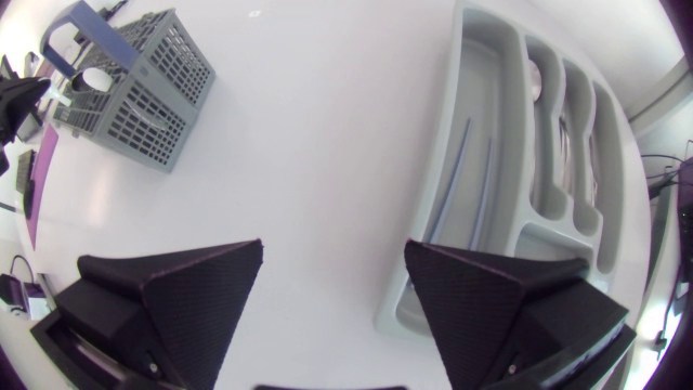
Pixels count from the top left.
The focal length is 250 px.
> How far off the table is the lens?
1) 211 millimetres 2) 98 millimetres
1) 211 millimetres
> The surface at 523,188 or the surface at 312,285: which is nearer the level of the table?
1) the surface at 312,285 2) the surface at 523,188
1) the surface at 312,285
